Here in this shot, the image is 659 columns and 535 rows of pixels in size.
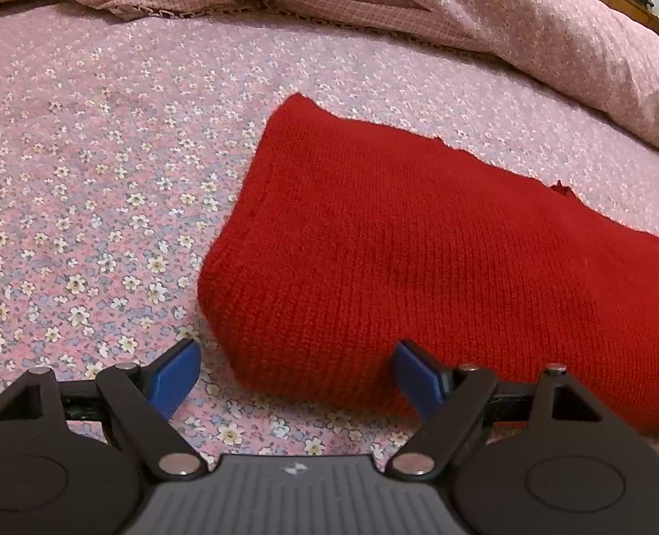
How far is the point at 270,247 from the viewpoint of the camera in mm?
166

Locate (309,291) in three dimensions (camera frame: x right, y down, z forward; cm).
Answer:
(-0.8, 1.0, 16.2)

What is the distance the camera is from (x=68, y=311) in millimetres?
174

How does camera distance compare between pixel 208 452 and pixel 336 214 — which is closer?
pixel 208 452

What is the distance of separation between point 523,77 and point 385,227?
49.9 cm

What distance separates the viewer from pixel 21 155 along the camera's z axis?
22.7 cm

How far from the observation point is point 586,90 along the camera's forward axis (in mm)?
483

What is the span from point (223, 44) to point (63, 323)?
0.341 metres

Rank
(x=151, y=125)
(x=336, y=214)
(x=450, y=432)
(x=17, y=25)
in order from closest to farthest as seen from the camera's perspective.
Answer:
1. (x=450, y=432)
2. (x=336, y=214)
3. (x=151, y=125)
4. (x=17, y=25)

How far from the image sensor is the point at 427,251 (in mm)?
187

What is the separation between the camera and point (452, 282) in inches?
7.15

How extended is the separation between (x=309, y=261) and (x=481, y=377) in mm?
91

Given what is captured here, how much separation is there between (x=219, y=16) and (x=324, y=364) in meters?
0.462

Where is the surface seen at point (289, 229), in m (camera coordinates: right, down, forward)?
(-0.018, -0.017, 0.175)

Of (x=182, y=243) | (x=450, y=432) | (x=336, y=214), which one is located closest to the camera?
(x=450, y=432)

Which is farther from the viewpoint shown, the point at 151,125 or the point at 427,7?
the point at 427,7

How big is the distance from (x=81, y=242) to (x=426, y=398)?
0.663 feet

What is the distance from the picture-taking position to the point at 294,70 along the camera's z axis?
0.365 meters

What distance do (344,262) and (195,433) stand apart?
10.2 cm

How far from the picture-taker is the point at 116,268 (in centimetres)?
19.7

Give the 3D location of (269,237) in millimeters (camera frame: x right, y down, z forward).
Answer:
(-26, -13, 169)

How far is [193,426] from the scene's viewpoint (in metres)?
0.162

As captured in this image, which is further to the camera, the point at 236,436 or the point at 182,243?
the point at 182,243
